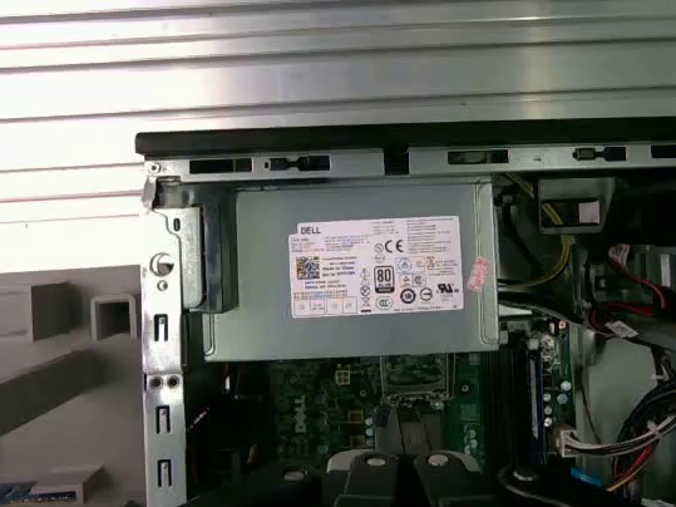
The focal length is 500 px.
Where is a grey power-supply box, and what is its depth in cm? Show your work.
Location: (354, 267)
Opposite edges: (237, 273), (494, 263)
Size in pixels = √((494 − 237)² + (273 − 263)²) = 257 px
Real size ≈ 11.6 cm
Distance = focal length × real size / size in pixels = 500 × 11.6 / 257 = 22.6 cm
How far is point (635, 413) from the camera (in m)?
0.320
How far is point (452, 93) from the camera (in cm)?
39.0
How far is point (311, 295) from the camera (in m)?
0.224
